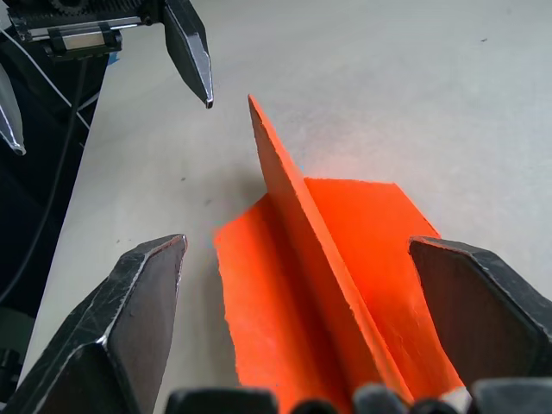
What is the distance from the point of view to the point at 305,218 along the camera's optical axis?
10.9 cm

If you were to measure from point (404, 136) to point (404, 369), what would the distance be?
113 millimetres

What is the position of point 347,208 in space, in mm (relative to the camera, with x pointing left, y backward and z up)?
(-32, -153, -2)

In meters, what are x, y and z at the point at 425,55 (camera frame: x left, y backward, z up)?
(-0.089, -0.201, 0.089)

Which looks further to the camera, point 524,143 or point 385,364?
point 524,143

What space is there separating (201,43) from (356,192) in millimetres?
108

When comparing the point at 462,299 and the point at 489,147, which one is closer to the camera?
the point at 462,299

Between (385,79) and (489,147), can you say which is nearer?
(489,147)

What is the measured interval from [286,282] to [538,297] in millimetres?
91

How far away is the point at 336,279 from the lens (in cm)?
9.0

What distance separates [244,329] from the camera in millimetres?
127

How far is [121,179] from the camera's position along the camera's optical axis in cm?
25.6

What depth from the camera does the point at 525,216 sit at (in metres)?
0.123

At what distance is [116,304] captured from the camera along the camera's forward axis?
63 mm

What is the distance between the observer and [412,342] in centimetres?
10.0

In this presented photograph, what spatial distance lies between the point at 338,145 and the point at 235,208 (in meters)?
0.068

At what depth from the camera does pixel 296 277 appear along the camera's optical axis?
0.142m

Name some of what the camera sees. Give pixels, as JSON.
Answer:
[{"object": "upright fin", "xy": [297, 220]}]
